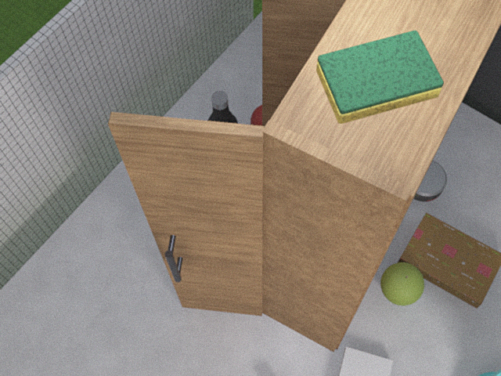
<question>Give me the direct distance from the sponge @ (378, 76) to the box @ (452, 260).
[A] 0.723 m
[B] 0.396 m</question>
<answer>A</answer>
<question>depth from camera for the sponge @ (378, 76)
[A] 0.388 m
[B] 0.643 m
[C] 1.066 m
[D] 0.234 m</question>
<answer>B</answer>
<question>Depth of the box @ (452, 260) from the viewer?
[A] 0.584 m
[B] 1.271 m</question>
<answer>B</answer>
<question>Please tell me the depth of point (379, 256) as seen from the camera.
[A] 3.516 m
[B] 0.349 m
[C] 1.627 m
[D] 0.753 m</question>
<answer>D</answer>
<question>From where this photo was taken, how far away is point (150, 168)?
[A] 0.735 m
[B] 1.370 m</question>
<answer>A</answer>
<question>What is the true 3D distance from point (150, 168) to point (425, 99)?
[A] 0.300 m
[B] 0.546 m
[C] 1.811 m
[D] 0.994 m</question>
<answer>A</answer>
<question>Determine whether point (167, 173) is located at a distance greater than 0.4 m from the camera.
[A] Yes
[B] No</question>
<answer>A</answer>
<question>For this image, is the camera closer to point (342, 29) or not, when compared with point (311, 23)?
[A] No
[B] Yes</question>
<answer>B</answer>
